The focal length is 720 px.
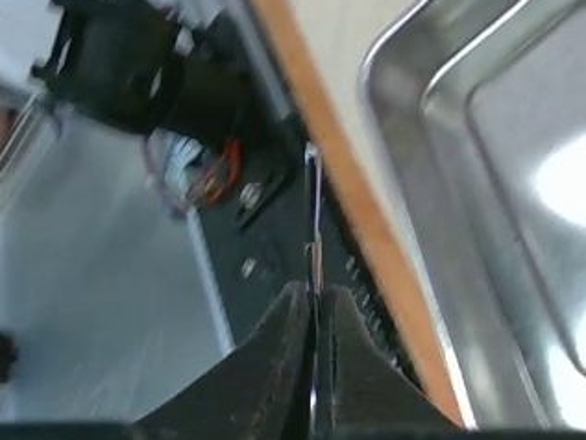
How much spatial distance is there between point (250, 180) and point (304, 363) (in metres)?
0.42

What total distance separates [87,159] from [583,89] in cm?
56.0

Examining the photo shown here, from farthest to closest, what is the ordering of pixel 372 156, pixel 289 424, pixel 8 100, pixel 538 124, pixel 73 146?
1. pixel 8 100
2. pixel 73 146
3. pixel 372 156
4. pixel 538 124
5. pixel 289 424

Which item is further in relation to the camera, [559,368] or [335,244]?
[335,244]

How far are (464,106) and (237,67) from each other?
0.757 feet

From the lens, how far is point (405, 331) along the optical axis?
389 mm

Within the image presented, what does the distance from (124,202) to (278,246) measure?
0.795 ft

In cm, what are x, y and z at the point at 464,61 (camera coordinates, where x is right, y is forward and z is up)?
(9.6, 39.2, 8.8)

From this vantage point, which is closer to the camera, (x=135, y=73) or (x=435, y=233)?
(x=435, y=233)

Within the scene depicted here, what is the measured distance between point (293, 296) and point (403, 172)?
0.24m

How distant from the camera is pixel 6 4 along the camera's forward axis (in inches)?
17.70

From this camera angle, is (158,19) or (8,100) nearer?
(158,19)

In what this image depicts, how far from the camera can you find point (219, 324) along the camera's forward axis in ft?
1.70

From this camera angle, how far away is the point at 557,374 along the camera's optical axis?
12.26 inches

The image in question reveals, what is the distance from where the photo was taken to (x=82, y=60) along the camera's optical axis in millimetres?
456

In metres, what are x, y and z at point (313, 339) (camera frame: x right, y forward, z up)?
(0.003, 0.111, -0.018)

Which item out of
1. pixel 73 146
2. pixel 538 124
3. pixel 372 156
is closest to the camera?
pixel 538 124

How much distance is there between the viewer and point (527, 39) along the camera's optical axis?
0.36 metres

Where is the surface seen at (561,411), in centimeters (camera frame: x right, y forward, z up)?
(11.7, 30.6, -8.4)

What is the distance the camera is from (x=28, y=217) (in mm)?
864

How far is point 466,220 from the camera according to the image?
1.205ft

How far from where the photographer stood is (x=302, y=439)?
3.02 inches

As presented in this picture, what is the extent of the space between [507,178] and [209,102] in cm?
24.1
